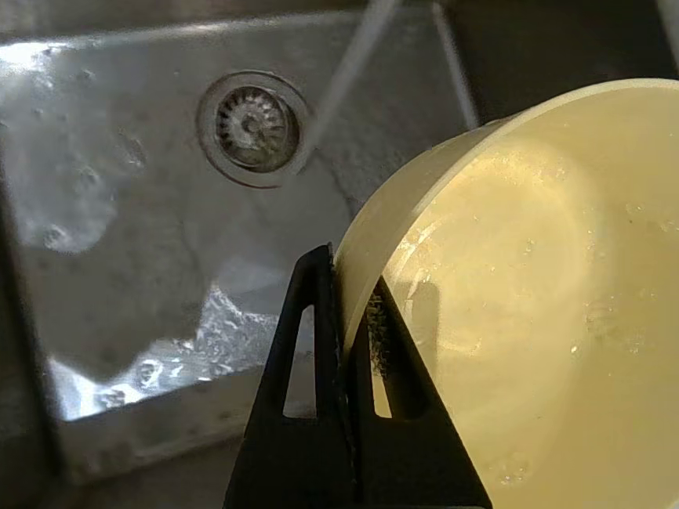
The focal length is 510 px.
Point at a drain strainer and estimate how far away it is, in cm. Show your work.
Position in the image: (252, 108)
Opposite edges: (230, 179), (266, 73)
Size in the image = sqrt((266 - 230)^2 + (179 - 73)^2) = 112 px
True size ≈ 11.3 cm
Distance = focal length * true size / size in the image = 510 * 11.3 / 112 = 51.5 cm
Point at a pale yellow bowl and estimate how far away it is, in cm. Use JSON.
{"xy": [568, 240], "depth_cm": 17.7}
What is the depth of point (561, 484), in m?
0.172
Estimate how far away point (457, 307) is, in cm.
17.1
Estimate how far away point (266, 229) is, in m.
0.494
